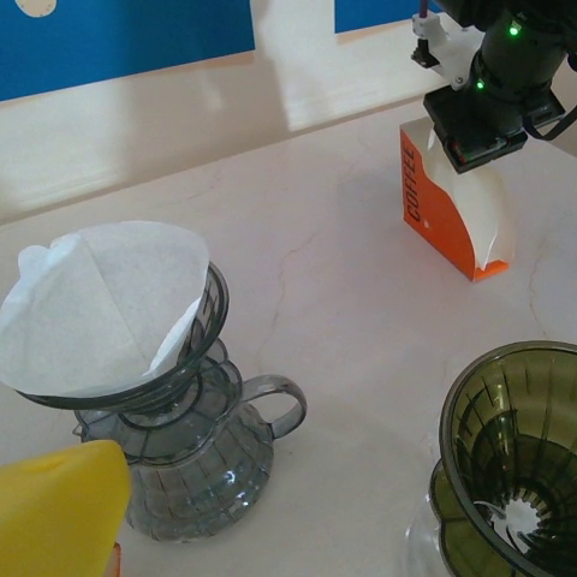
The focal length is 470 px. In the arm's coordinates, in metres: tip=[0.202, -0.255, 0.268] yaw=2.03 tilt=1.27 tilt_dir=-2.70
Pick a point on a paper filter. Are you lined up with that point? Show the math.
Paper filter: at (102, 307)
Where the gripper would land if lowered vertically: below the picture
Offset right in the picture ≈ -0.134 m
Offset up in the picture ≈ 0.134 m
Picture right, in the arm's axes = (cos(yaw), sin(yaw)) = (cos(2.03), sin(2.03)) = (-0.443, 0.896)
Picture up, in the arm's axes = (-sin(yaw), cos(yaw)) = (-0.896, -0.443)
Move = offset right × picture right + offset up × picture up = -0.134 × (-0.443, 0.896) + 0.134 × (-0.896, -0.443) = (-0.061, -0.179) m
Goal = tip + move = (0.202, -0.255) + (-0.061, -0.179) = (0.141, -0.434) m
Length of the move = √((-0.061)² + (-0.179)²) = 0.189 m
Lined up (within 0.02 m)? 0.189 ≥ 0.02, so no
